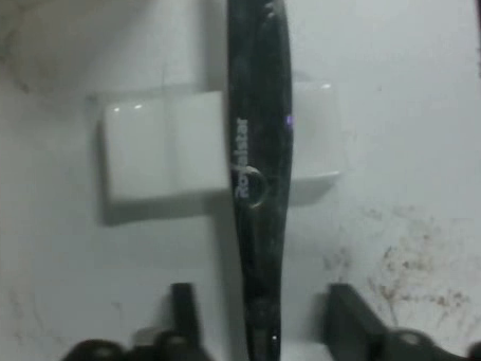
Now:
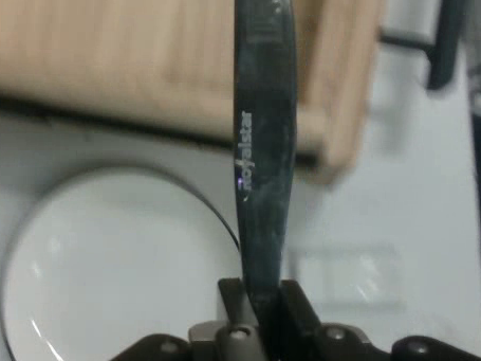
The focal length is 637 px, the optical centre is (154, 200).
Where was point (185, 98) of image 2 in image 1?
out of view
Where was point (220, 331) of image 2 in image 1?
on the gripper
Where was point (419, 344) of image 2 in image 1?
on the gripper
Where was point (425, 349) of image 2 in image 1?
on the gripper
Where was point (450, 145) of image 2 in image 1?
out of view
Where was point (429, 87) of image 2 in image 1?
out of view
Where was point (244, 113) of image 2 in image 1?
moved
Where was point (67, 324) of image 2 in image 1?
out of view
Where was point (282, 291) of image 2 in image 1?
on the gripper
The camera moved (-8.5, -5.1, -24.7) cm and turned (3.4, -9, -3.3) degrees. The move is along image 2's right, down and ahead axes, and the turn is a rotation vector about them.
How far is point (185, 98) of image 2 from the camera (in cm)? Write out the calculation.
In image 1: out of view, so can't triangulate
Depth ≈ 37.5 cm
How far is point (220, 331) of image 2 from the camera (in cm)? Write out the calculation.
In image 1: it moves with the camera, so can't triangulate
Depth ≈ 14.2 cm
